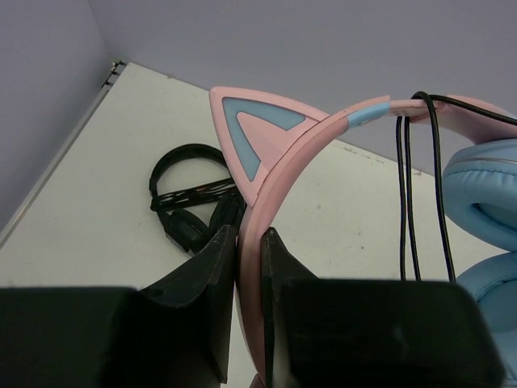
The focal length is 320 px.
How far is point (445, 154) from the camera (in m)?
0.606
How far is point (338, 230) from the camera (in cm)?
58.6
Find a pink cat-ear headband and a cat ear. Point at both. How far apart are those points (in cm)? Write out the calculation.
Pink cat-ear headband: pixel (271, 135), depth ≈ 13.8 cm
Cat ear: pixel (259, 124), depth ≈ 13.9 cm
Difference across the image ≈ 0.7 cm
Depth difference = 13.9 - 13.8 = 0.1 cm
Total distance = √(difference across the image² + depth difference²) = √(0.7² + 0.1²) = 0.7 cm
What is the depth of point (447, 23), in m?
0.404
